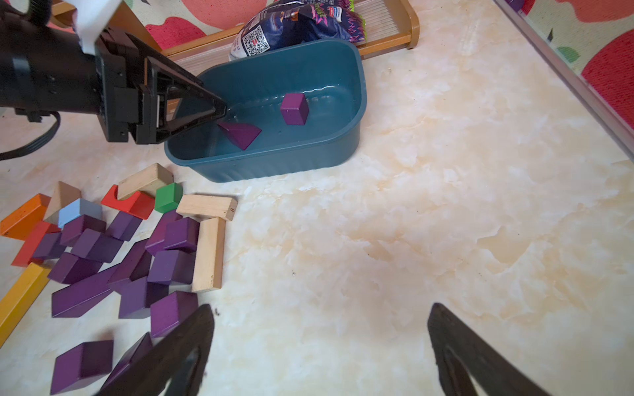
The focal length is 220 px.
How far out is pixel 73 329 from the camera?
0.256m

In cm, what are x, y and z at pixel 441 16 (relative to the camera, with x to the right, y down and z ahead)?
(20.5, -27.2, 37.0)

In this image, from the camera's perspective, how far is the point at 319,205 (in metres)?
0.262

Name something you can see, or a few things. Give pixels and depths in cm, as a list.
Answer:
- shallow teal plastic bin (274, 164): 26.1 cm

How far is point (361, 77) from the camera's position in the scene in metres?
0.244

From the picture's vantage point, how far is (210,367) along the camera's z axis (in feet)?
0.684

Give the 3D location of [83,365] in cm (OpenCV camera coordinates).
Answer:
(-22.1, 15.3, 20.8)

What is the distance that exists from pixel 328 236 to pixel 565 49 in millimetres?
453

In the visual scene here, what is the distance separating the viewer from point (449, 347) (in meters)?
0.082

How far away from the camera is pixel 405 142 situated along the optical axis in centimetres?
27.6

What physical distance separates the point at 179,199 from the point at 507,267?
37.7 centimetres

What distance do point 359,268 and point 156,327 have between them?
0.199 metres

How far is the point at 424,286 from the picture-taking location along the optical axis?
7.97 inches

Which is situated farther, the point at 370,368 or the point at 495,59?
the point at 495,59

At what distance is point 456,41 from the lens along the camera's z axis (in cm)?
33.5

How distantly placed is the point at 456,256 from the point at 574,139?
179 millimetres

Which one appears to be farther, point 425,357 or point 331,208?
point 331,208

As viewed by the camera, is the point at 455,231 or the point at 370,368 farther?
the point at 455,231
